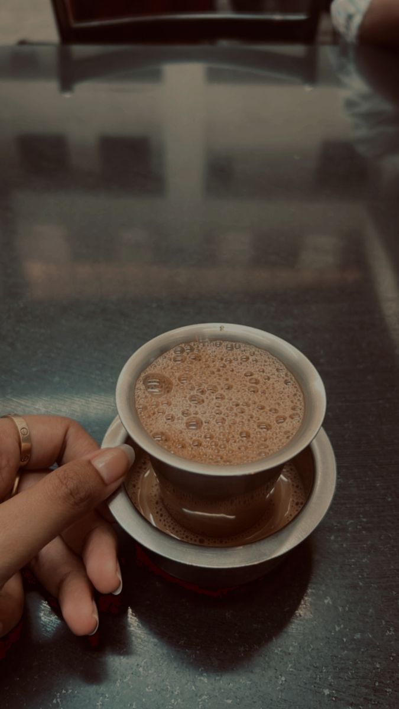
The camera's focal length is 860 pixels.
1. Report the depth value at the cup handle-less rim. No need to be exact.
35 cm
2. The milky brown tea at pixel (219, 402) vs pixel (370, 383): is the first one farther from the camera? Return a boolean.
False
3. distance from the milky brown tea at pixel (219, 402) to the cup handle-less rim at pixel (226, 334)? No need to be exact.
4 cm
4. Estimate depth: the cup of tea at pixel (219, 419). No need to be exact.
33 cm
5. whats closer to the camera pixel (78, 396) or pixel (174, 399)
Pixel (174, 399)
6. Tell me the distance between the cup of tea at pixel (219, 419) and pixel (78, 396). No need to be exact.
13 cm
7. What's the depth to pixel (29, 583)? No need to be exact.
35 cm
